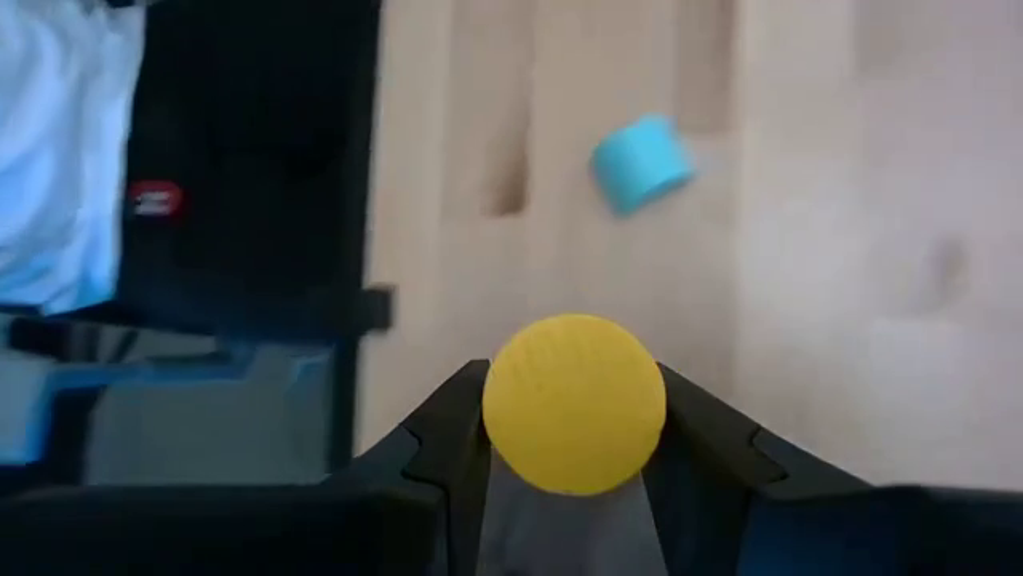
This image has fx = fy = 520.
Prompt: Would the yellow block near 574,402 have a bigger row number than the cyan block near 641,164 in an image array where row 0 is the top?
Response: yes

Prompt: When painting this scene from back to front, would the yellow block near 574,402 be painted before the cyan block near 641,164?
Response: no

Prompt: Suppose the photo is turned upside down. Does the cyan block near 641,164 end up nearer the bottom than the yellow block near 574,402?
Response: yes

